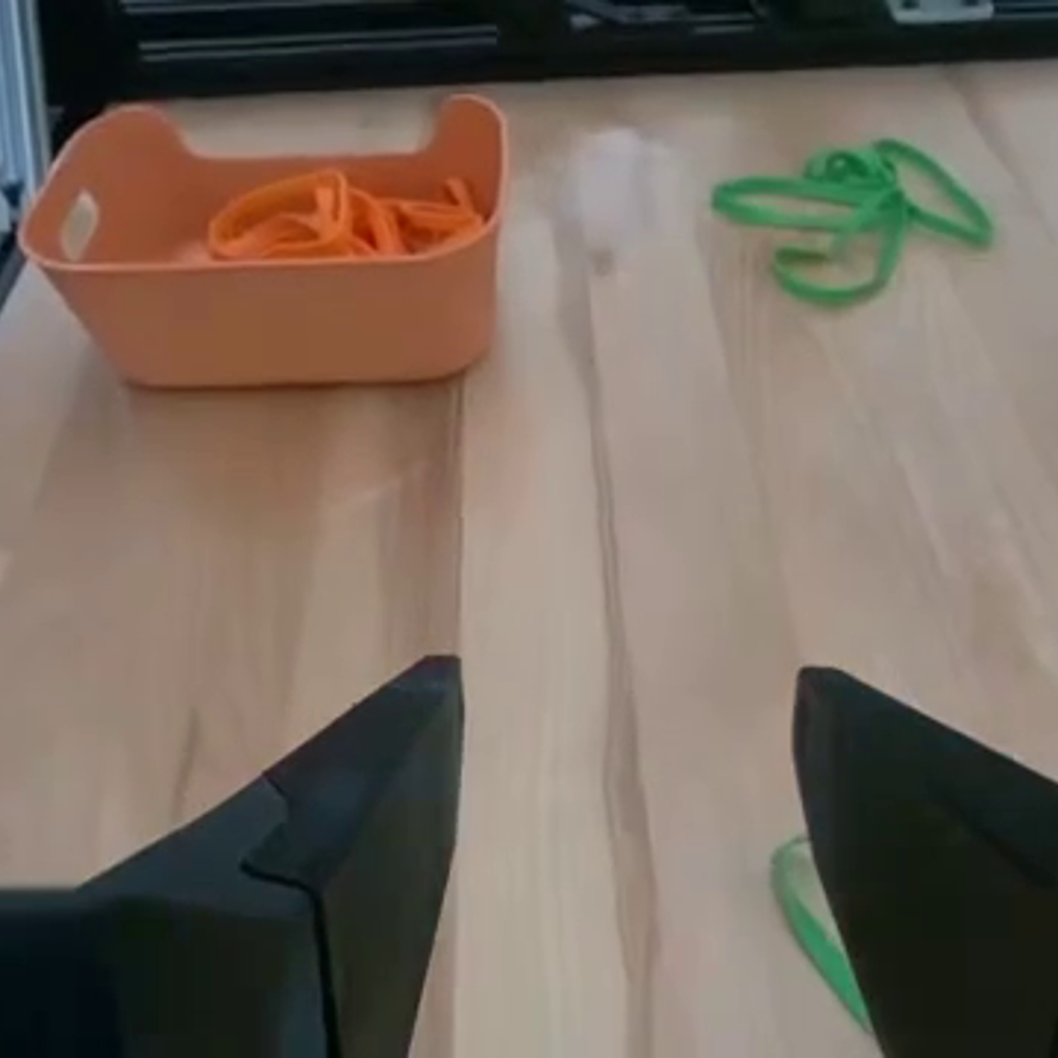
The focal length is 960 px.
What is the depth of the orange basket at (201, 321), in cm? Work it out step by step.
Actual size ≈ 14.7 cm
Edge pixels: (25, 252), (495, 236)
Apparent size = √((495 − 25)² + (252 − 236)²) = 470 px
Depth = focal length × actual size ÷ apparent size = 960 × 14.7 ÷ 470 = 30.0 cm
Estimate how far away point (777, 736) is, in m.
0.248
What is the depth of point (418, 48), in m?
0.466
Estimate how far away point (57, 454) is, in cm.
31.9
